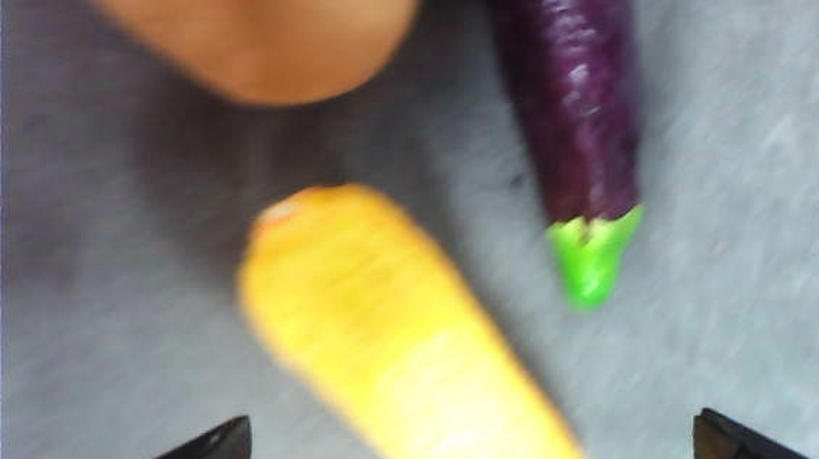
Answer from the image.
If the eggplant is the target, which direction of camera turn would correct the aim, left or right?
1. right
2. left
1
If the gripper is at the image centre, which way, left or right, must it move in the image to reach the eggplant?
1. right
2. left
1
